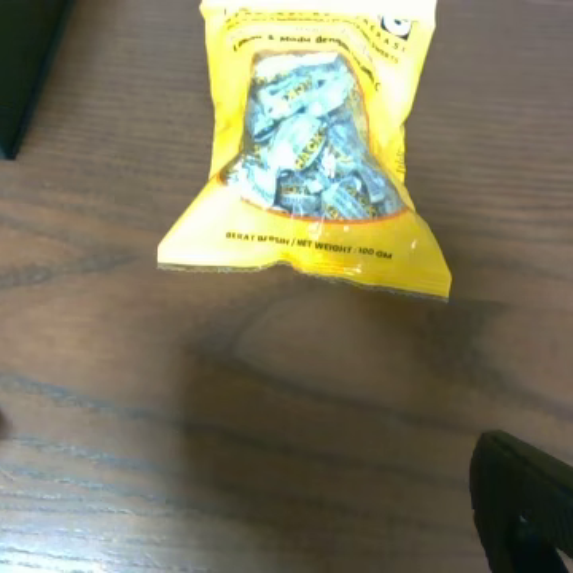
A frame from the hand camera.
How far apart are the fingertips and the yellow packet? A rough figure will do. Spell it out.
Five inches

